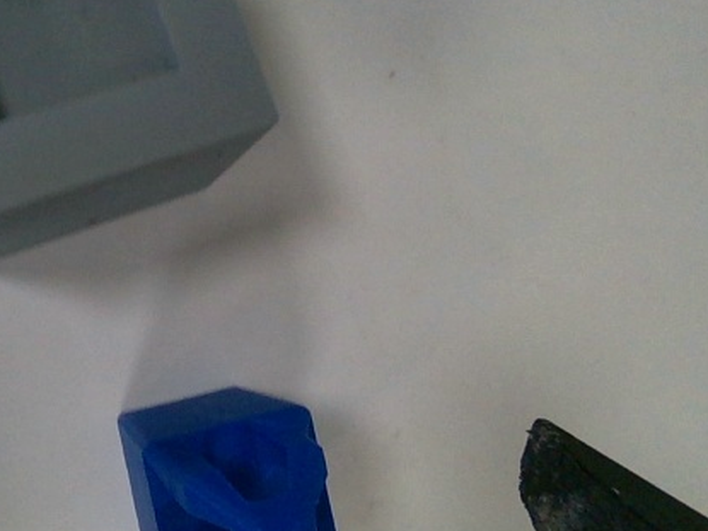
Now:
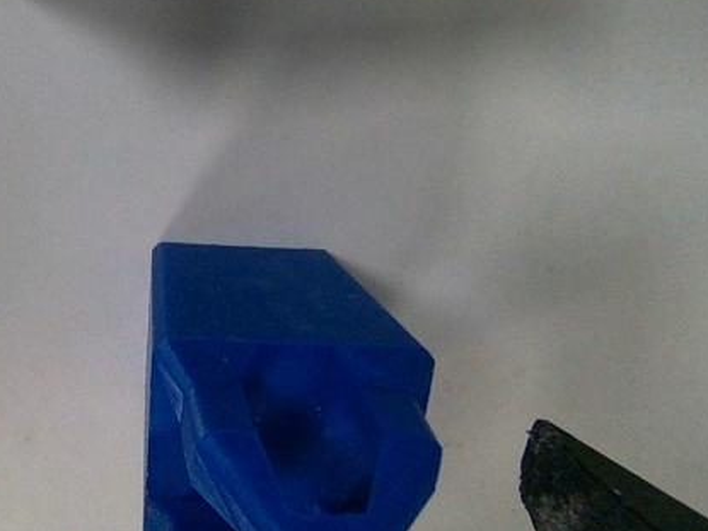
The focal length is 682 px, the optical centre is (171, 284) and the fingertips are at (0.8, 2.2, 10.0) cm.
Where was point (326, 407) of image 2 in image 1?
[257, 460]
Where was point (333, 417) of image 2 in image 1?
[264, 466]
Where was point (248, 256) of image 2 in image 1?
[184, 402]
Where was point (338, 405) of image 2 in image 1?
[264, 457]
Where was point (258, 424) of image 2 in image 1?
[218, 469]
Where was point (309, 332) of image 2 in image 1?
[231, 417]
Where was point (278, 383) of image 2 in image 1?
[223, 451]
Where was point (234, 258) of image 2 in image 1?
[175, 405]
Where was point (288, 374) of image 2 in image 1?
[227, 445]
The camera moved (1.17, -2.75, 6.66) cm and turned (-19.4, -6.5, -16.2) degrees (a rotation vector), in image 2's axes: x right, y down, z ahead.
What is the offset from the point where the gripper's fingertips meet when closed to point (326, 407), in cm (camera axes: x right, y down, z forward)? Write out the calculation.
In image 1: (257, 460)
Lens distortion: small
Without the rotation = (257, 460) rotated by (19.4, 6.5, 16.2) degrees = (313, 257)
Disparity in y = 257 - 407 = -150 px
Pixels from centre = 257 - 284 = -27 px
Depth = (focal length * move down - pixels from centre * move ahead) / disparity = (682 * (-2.75) - (-27) * 6.66) / (-150) = (-1875.5 - (-179.82)) / (-150) = -1695.68 / (-150) = 11.3 cm
Right of the camera = (x - centre x) * depth / focal length = (326 - 171) * 11.3 / 682 = 2.6 cm
Down from the camera = (y - centre y) * depth / focal length = (407 - 284) * 11.3 / 682 = 2.0 cm
From the fingertips = (right, down, depth) - fingertips = (2.6, 2.0, 11.3) - (0.8, 2.2, 10.0) = (1.8, -0.2, 1.3) cm
Between the fingers? maybe
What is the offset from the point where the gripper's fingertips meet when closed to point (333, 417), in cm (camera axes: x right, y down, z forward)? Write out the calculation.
In image 1: (264, 466)
Lens distortion: small
Without the rotation = (264, 466) rotated by (19.4, 6.5, 16.2) degrees = (317, 264)
Disparity in y = 264 - 417 = -153 px
Pixels from centre = 264 - 284 = -20 px
Depth = (focal length * move down - pixels from centre * move ahead) / disparity = (682 * (-2.75) - (-20) * 6.66) / (-153) = (-1875.5 - (-133.2)) / (-153) = -1742.3 / (-153) = 11.4 cm
Right of the camera = (x - centre x) * depth / focal length = (333 - 171) * 11.4 / 682 = 2.7 cm
Down from the camera = (y - centre y) * depth / focal length = (417 - 284) * 11.4 / 682 = 2.2 cm
From the fingertips = (right, down, depth) - fingertips = (2.7, 2.2, 11.4) - (0.8, 2.2, 10.0) = (1.9, 0.0, 1.4) cm
Between the fingers? maybe
